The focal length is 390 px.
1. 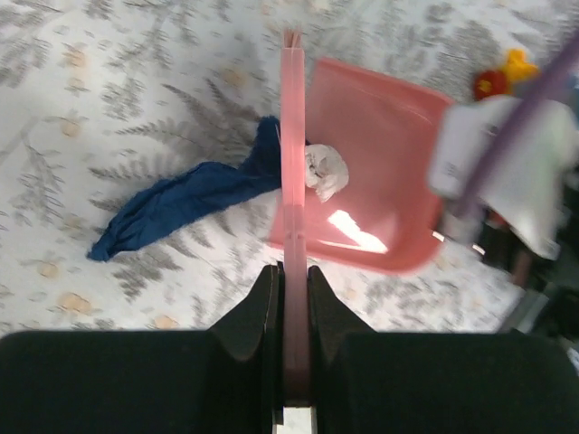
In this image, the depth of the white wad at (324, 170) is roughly 11.6 inches.
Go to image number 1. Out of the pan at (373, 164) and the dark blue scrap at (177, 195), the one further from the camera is the pan.
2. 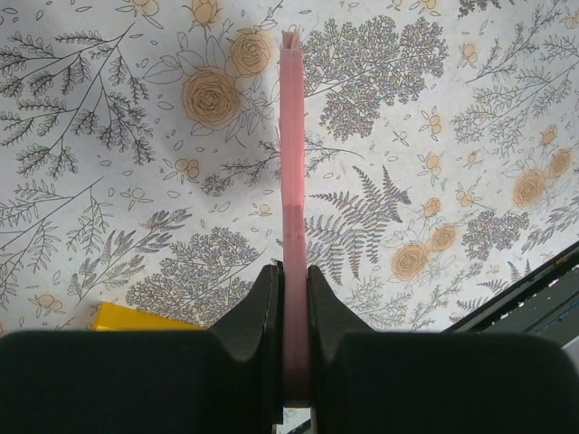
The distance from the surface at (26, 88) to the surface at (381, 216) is 10.9 inches.
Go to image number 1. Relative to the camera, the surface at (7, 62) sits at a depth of 8.9 inches.
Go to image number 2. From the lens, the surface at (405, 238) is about 14.5 inches away.
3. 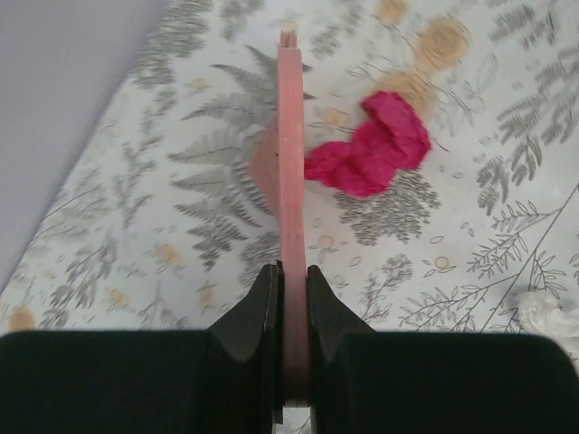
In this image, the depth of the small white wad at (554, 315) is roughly 8.4 inches.
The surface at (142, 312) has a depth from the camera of 11.8 inches.
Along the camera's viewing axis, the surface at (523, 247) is 8.6 inches out.
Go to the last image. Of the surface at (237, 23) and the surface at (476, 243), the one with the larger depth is the surface at (237, 23).
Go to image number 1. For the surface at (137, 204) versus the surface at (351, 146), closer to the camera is the surface at (137, 204).
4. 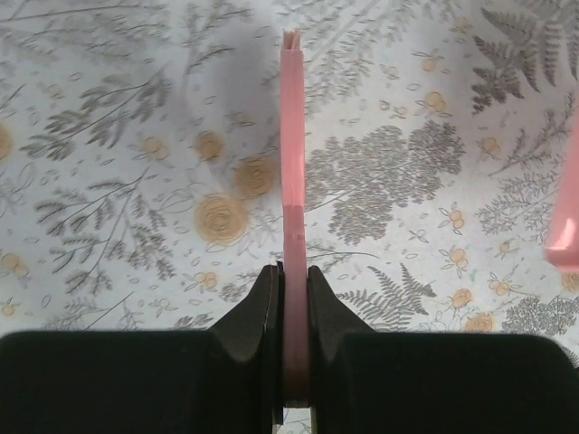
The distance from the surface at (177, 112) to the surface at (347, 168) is 5.0 inches.
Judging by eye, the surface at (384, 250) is 12.5 inches from the camera.
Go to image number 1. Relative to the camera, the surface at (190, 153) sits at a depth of 10.6 inches.
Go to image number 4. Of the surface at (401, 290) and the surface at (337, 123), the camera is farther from the surface at (401, 290).
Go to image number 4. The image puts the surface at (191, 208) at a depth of 11.4 inches.
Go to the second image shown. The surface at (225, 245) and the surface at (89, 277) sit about 4.1 inches from each other.
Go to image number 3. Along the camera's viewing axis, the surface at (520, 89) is 8.5 inches out.
